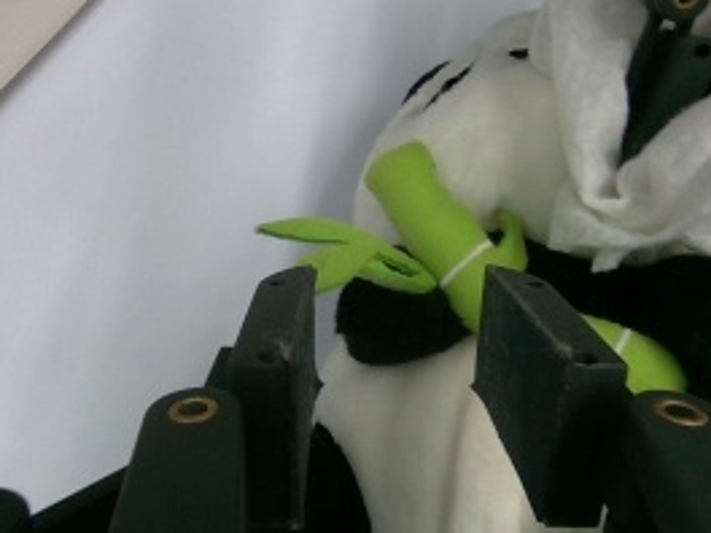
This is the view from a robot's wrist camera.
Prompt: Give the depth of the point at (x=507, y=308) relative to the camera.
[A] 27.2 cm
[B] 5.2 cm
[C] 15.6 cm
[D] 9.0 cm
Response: D

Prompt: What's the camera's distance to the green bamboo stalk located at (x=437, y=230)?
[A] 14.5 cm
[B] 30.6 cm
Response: A

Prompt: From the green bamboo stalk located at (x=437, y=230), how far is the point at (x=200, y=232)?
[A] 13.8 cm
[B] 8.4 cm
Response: A

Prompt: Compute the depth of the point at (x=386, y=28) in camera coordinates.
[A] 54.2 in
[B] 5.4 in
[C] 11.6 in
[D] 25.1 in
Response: C

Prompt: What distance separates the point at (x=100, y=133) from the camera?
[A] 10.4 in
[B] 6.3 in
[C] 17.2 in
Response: A

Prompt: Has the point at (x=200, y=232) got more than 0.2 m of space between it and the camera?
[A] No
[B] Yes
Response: B

